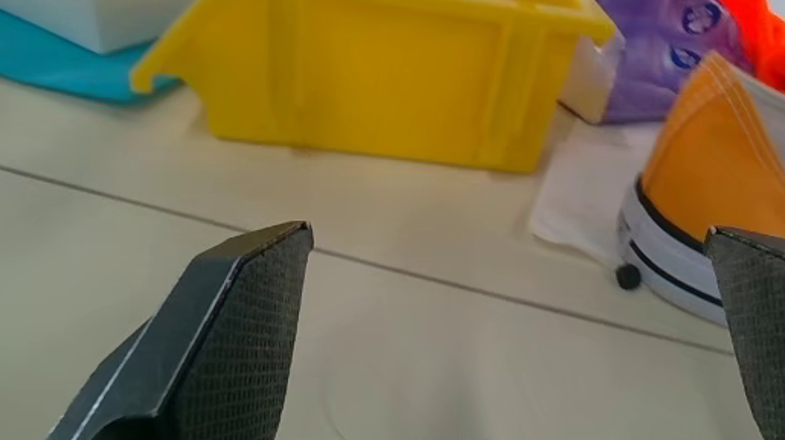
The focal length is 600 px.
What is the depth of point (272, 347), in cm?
8.2
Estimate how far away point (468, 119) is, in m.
0.272
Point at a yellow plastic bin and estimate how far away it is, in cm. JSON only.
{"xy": [323, 58], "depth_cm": 24.3}
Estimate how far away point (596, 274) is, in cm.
24.4
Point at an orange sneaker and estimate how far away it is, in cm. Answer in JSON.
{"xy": [717, 172], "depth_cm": 22.7}
